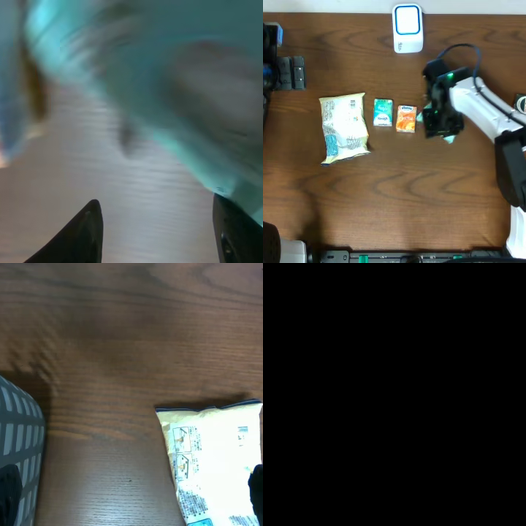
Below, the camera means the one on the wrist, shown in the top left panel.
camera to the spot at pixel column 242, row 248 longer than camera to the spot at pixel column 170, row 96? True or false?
false
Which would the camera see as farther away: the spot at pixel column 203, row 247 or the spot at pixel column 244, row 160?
spot at pixel column 203, row 247
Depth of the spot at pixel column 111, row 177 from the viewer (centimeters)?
12.4
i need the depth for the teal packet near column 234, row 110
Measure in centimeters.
9.1
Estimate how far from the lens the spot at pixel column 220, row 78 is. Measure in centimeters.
8.6
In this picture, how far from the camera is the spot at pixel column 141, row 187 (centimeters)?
12.5
